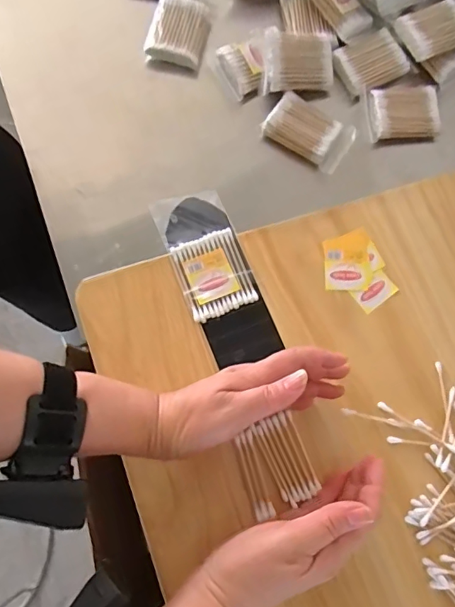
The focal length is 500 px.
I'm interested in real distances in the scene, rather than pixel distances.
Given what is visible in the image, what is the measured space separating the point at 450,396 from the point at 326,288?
14.4cm

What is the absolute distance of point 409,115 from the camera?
1.816ft

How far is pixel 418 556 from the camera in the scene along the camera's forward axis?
39.6 cm

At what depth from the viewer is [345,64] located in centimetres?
56.1

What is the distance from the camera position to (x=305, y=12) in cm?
59.3

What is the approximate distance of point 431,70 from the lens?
0.574m

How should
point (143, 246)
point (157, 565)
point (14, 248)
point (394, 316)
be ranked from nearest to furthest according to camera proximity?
point (157, 565) < point (394, 316) < point (143, 246) < point (14, 248)

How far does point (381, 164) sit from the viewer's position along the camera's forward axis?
1.864 feet

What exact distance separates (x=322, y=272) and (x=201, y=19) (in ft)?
1.096

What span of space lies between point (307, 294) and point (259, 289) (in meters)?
0.044

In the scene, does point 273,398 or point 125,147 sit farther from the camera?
point 125,147

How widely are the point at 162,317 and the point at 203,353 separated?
49 millimetres

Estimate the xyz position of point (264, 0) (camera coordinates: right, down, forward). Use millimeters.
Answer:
(45, -363, 617)

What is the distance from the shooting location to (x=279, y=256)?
1.507ft

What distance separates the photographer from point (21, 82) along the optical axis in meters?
0.565

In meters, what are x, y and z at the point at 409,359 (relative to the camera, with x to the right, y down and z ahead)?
(0.163, 0.050, 0.444)

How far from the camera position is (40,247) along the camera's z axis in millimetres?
623

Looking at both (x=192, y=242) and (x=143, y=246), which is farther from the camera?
(x=143, y=246)

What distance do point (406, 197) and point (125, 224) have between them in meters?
0.281

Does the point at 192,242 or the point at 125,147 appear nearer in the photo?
the point at 192,242

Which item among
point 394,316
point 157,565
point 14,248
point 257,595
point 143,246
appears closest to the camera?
point 257,595

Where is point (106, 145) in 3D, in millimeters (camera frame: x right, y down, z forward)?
(-128, -167, 545)

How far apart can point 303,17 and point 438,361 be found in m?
0.426
